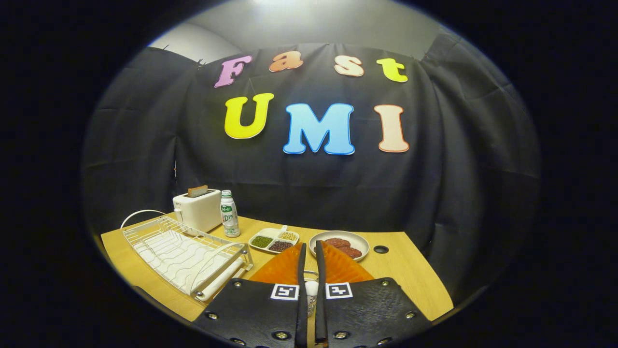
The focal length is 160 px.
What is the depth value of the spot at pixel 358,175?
28.4 inches
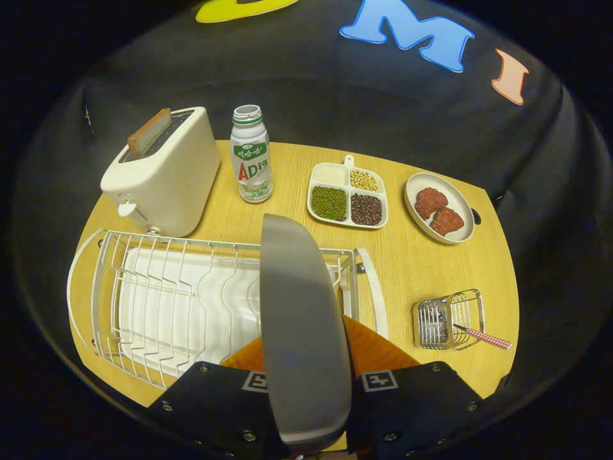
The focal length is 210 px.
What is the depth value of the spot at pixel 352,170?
16.8 inches
